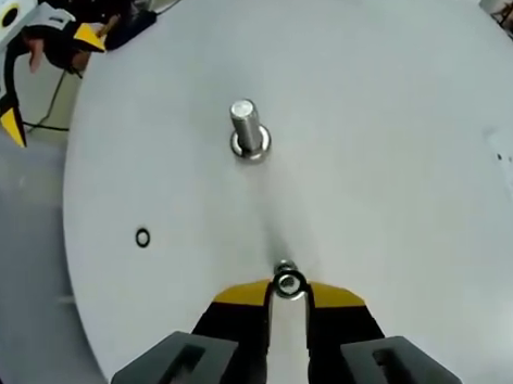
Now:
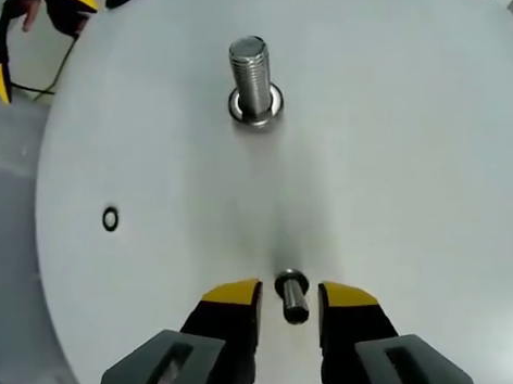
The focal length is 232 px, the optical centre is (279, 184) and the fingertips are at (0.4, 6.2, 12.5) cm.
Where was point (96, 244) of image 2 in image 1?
[130, 260]
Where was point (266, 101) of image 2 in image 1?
[258, 140]
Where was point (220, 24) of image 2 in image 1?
[211, 64]
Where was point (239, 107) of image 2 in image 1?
[238, 145]
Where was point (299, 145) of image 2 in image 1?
[287, 170]
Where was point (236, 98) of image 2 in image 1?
[235, 138]
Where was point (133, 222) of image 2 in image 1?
[162, 240]
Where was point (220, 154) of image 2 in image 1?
[225, 183]
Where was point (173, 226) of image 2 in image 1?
[194, 240]
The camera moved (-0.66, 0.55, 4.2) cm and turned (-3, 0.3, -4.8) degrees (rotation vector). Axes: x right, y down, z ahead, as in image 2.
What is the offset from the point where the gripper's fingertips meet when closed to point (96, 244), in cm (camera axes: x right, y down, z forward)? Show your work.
Match in image 1: (130, 260)
Lens distortion: too large to triangulate
Depth by eye ≈ 13.7 cm
Right of the camera ≈ -14.6 cm
Down from the camera ≈ 4.8 cm
Offset = (right, down, depth) − fingertips = (-14.6, 4.8, 13.7) − (0.4, 6.2, 12.5) = (-15.0, -1.4, 1.2) cm
Between the fingers? no
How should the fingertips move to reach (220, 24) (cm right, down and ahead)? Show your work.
Match in image 1: (211, 64)
Lens distortion: too large to triangulate
Depth by eye ≈ 18.5 cm
Right of the camera ≈ -6.0 cm
Down from the camera ≈ -16.0 cm
Offset = (right, down, depth) − fingertips = (-6.0, -16.0, 18.5) − (0.4, 6.2, 12.5) = (-6.4, -22.2, 6.0) cm
Between the fingers? no
